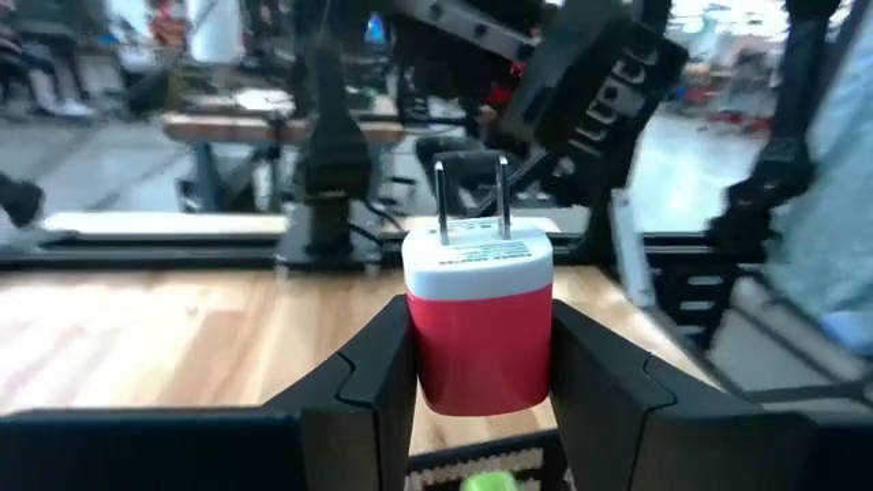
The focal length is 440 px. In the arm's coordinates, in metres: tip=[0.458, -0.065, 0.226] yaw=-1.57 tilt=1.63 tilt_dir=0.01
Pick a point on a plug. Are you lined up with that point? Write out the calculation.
Plug: at (479, 325)
Going straight down, the gripper lands at: (480, 326)
Error right in the picture ~ -0.003 m
Error up in the picture ~ -0.020 m
Picture right, in the arm's axes = (cos(yaw), sin(yaw)) = (cos(-1.57), sin(-1.57)) = (0.001, -1.000)
Picture up, in the arm's axes = (-sin(yaw), cos(yaw)) = (1.000, 0.001)
Move = error right * picture right + error up * picture up = -0.003 * (0.001, -1.000) + (-0.020) * (1.000, 0.001) = (-0.020, 0.003) m
Target = tip + move = (0.458, -0.065) + (-0.020, 0.003) = (0.438, -0.062) m
Length of the move = sqrt((-0.020)**2 + 0.003**2) = 0.02022 m
Lined up (within 0.02 m)? 0.02022 >= 0.02, so no
